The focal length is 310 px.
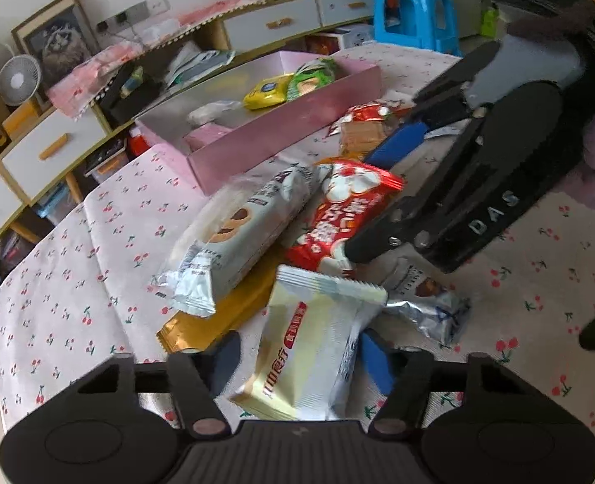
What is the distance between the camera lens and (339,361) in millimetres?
134

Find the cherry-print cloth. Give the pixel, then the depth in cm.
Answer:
[66,281], 24.7 cm

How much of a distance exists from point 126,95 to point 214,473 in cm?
110.4

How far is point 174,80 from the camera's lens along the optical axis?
936 mm

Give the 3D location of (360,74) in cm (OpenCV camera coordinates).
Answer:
(7.0, -19.1, 30.8)

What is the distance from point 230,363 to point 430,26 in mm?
1475

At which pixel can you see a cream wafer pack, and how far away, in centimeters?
[314,356], 13.8 centimeters

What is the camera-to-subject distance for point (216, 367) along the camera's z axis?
0.102m

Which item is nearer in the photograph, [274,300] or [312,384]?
[312,384]

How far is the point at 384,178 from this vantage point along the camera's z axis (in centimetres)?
18.6

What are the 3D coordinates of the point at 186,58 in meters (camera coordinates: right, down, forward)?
(-0.410, -0.694, 0.948)

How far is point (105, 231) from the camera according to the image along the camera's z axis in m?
0.279

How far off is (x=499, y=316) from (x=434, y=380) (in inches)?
3.97

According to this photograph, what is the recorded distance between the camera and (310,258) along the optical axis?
0.583ft

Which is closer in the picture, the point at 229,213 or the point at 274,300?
the point at 274,300

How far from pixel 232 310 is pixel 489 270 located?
0.540 feet

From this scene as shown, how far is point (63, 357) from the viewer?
0.190m

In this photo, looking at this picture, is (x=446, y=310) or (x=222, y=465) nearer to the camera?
(x=222, y=465)

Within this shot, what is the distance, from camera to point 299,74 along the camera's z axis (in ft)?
1.077
